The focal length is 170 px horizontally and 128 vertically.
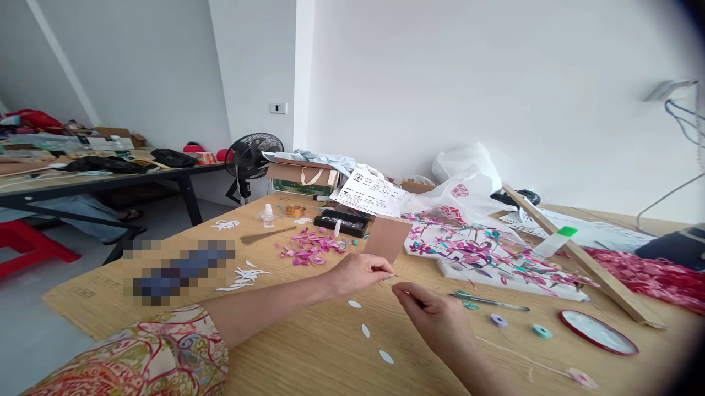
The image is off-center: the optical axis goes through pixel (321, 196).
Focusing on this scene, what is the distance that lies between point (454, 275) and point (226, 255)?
0.52 m

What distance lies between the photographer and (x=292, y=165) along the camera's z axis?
734 mm

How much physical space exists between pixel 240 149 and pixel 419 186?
997mm

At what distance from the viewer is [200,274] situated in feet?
1.18

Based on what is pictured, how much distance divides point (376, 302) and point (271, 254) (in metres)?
0.25

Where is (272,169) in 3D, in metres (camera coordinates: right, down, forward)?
(-0.226, -0.167, 0.794)

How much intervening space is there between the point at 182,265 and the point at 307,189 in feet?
1.81

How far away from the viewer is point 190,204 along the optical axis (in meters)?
1.24

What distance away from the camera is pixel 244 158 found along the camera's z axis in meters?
1.04

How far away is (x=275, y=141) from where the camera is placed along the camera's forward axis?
1109 mm

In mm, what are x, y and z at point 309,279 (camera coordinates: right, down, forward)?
(-18, 152, 240)

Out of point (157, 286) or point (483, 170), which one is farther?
point (483, 170)

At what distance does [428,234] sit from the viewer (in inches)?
20.22

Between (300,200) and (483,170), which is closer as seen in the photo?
(300,200)

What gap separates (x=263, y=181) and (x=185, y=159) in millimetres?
530

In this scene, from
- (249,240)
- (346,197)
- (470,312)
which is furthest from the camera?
(346,197)

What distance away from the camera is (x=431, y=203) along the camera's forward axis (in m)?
0.64

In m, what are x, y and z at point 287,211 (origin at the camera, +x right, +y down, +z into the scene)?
(-0.124, 0.068, 0.615)

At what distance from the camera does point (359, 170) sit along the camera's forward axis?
80.4cm

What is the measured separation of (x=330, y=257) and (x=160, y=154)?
1436 millimetres

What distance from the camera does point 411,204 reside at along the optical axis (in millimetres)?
609

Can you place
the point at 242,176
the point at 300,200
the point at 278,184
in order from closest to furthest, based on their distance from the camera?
the point at 300,200 → the point at 278,184 → the point at 242,176
